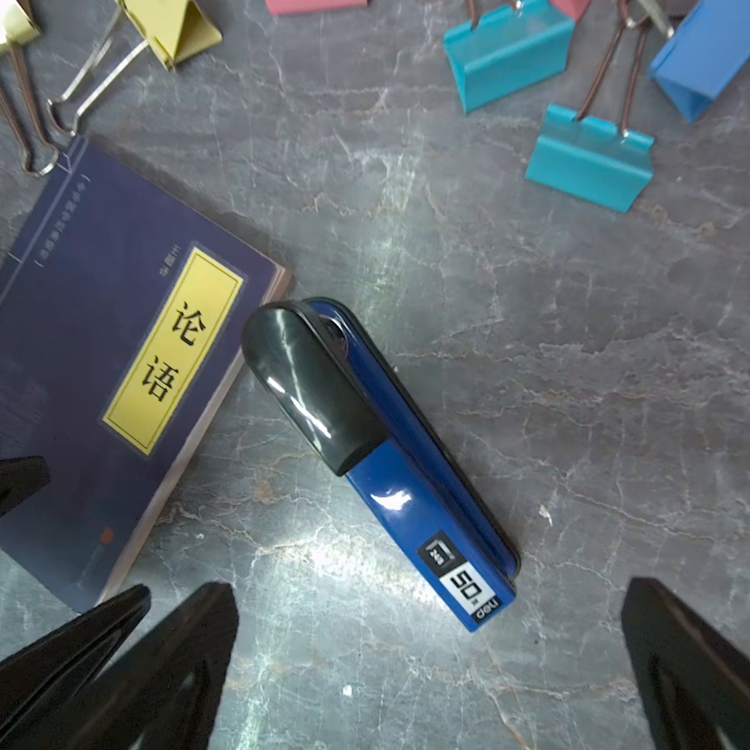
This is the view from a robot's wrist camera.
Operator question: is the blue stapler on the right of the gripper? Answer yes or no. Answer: No.
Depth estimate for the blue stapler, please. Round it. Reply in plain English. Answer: It's 16 cm away.
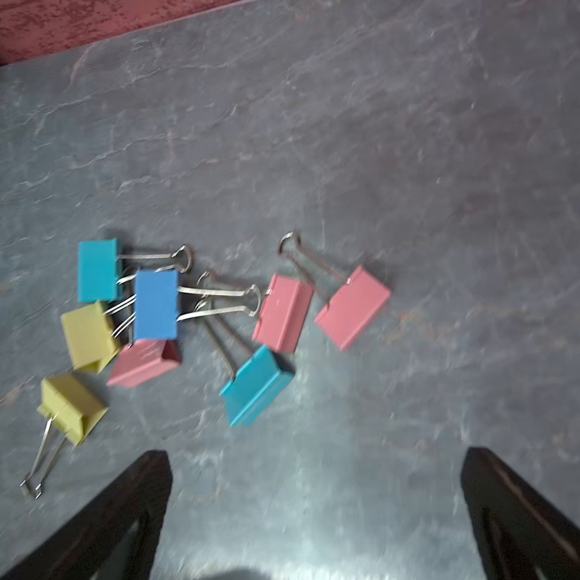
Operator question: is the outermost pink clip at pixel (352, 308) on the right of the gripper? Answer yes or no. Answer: Yes.
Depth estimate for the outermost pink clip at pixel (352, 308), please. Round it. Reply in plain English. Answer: It's 24 cm away.
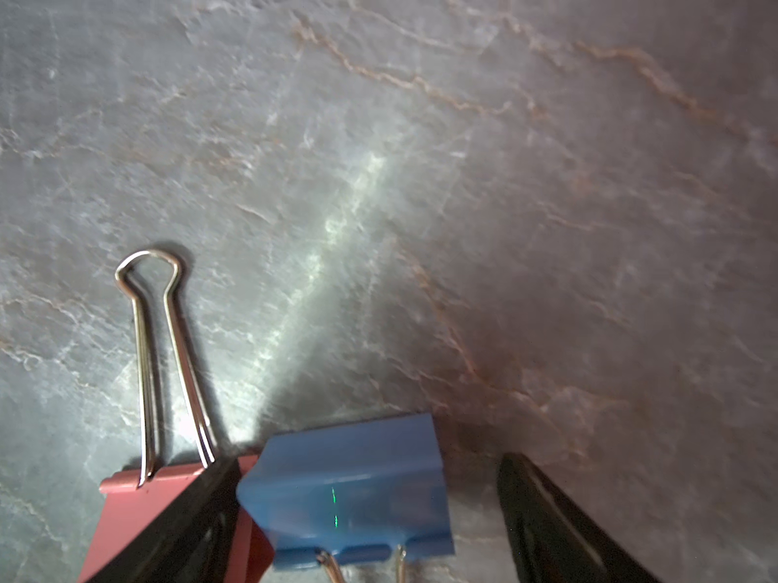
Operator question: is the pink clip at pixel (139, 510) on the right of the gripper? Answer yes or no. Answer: No.
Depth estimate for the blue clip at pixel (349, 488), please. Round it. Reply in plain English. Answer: It's 8 cm away.
